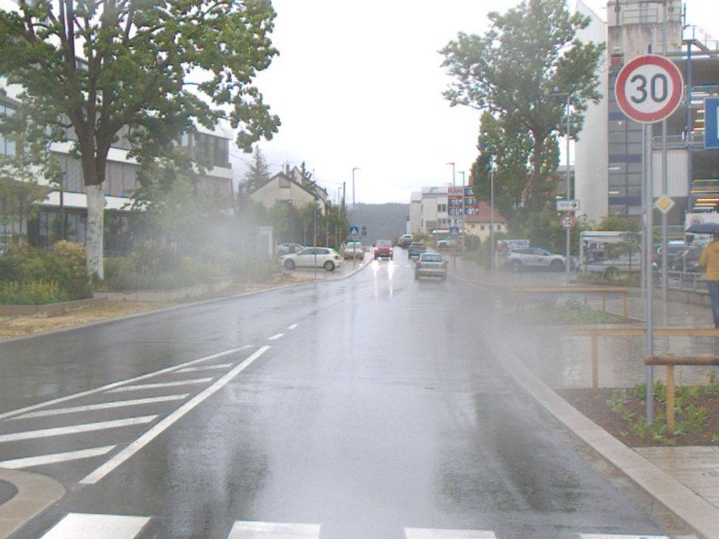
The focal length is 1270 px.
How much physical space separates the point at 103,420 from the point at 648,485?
460 cm

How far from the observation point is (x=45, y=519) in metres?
6.84

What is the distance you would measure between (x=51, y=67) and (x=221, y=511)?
3149 cm

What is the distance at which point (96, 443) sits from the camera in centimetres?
964

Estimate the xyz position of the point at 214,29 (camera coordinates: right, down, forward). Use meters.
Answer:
(-4.13, -6.54, 36.12)

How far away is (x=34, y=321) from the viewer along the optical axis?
23247 mm

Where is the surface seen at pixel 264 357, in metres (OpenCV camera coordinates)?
(-1.28, 1.13, 17.09)

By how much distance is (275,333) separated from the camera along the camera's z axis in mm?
22591

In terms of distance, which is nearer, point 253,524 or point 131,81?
point 253,524

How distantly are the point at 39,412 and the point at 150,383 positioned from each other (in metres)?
3.07

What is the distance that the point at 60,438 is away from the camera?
9.83 meters

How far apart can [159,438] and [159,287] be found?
2533cm

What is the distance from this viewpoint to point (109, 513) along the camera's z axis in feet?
23.5

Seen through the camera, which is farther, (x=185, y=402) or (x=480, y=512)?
(x=185, y=402)

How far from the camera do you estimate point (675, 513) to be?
7884 mm

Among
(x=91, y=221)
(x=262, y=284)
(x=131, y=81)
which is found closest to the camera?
(x=91, y=221)

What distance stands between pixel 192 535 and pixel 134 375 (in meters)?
8.18

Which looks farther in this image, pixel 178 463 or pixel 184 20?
pixel 184 20

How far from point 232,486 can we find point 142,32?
2983 centimetres

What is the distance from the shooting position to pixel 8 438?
949cm

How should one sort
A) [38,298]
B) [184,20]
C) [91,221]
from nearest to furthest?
[38,298] < [184,20] < [91,221]

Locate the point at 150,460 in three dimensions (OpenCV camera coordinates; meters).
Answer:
(-1.51, 1.31, 9.04)

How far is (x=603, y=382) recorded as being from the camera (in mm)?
14658
